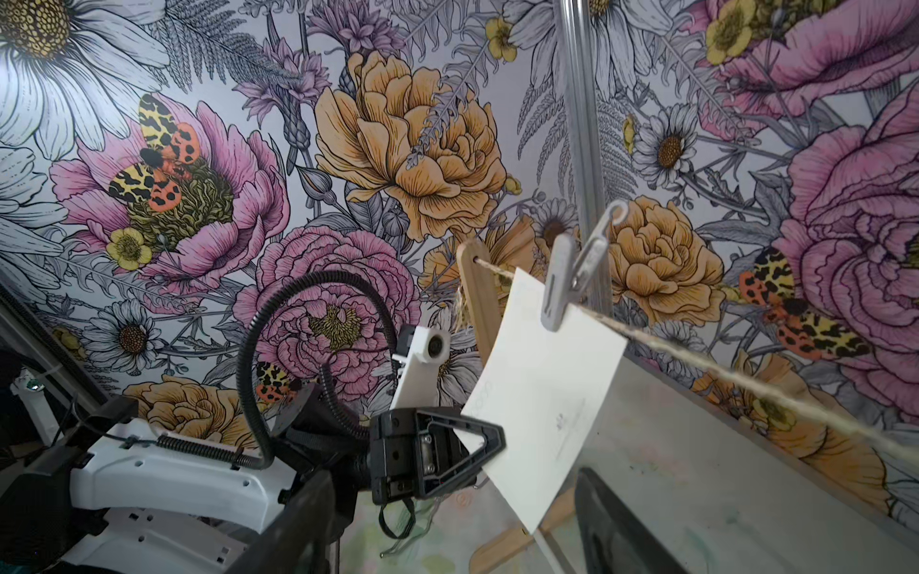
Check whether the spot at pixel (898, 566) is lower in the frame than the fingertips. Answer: yes
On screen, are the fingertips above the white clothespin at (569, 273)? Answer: no
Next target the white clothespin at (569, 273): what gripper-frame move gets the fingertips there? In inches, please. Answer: 3 inches right, 1 inch up, 4 inches forward
